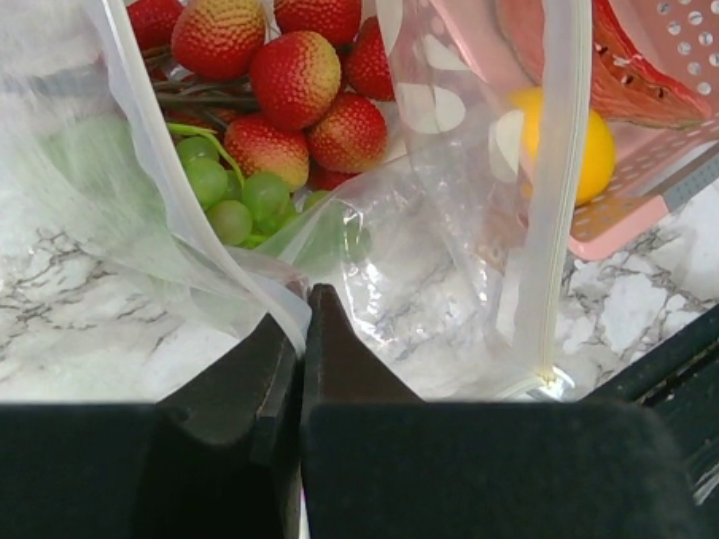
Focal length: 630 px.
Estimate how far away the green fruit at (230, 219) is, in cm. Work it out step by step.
True span ≈ 1.9 cm
Opposite edges: (221, 201), (242, 242)
Span in the image = sqrt((242 - 221)^2 + (242 - 201)^2) = 46 px
Distance = focal length * true span / span in the image = 630 * 1.9 / 46 = 26.0 cm
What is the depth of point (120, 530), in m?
0.031
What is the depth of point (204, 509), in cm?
4.7
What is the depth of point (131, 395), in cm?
29.6
